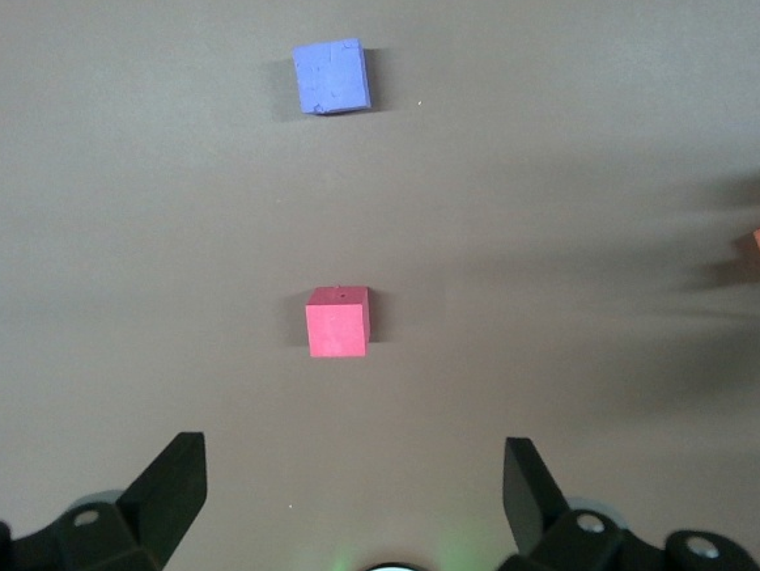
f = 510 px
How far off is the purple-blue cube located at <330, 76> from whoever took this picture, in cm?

About 46.1 cm.

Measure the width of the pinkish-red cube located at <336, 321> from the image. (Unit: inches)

It's about 2.6 in across.

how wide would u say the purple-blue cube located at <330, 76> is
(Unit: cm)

6.6 cm, roughly.

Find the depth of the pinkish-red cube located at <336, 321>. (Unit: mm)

It's 533 mm away.

